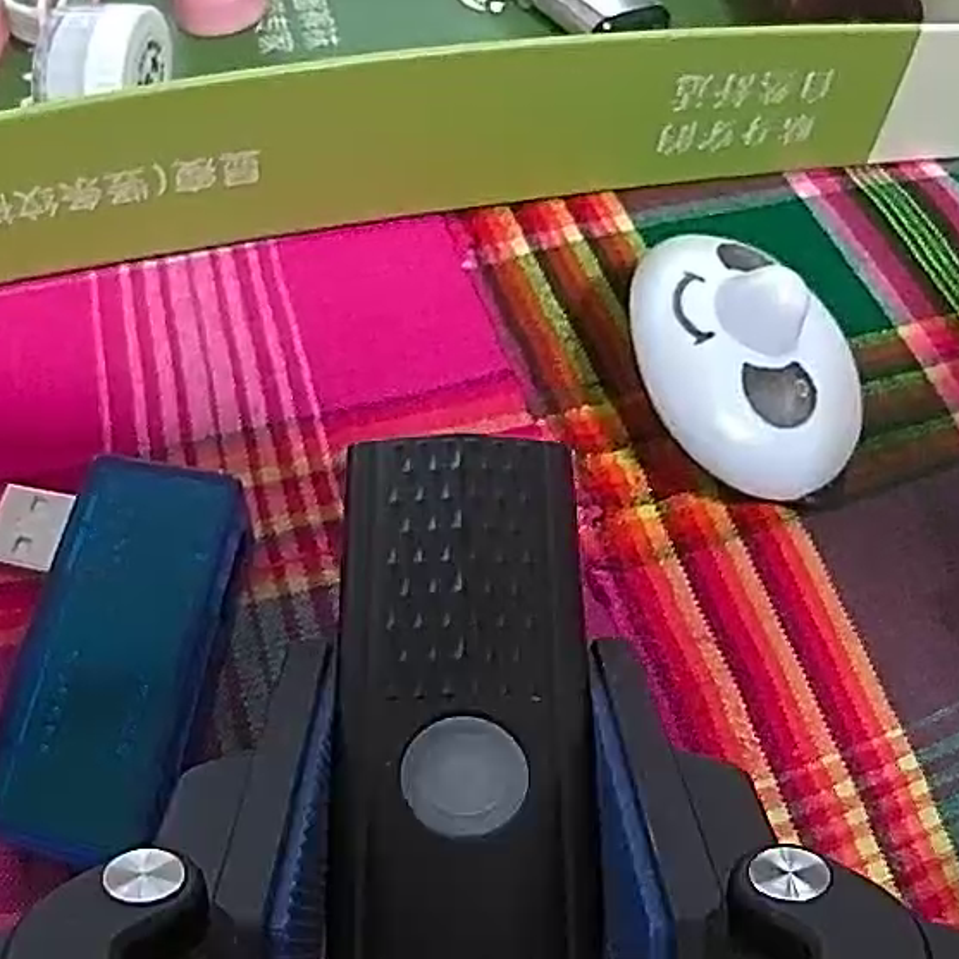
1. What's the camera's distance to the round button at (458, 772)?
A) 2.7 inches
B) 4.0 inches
B)
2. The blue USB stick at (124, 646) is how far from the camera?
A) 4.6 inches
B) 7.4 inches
A)
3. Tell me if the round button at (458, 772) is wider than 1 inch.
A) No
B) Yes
A)
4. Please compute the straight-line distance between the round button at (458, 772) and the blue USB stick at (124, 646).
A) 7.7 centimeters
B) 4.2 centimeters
B)
